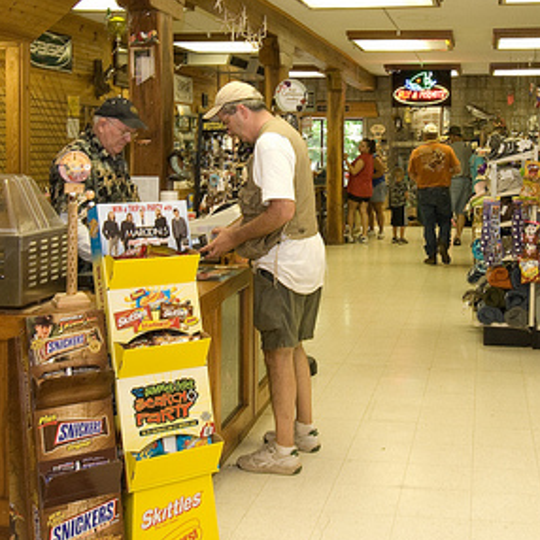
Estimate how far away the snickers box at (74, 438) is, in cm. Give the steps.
Opposite edges: (33, 441), (116, 427)
Physical size ≈ 28.2 cm
Size in the image = √((116 − 33)² + (441 − 427)²) = 84 px
Focal length ≈ 780 px
Distance = focal length × physical size ÷ size in the image = 780 × 28.2 ÷ 84 = 261.9 cm
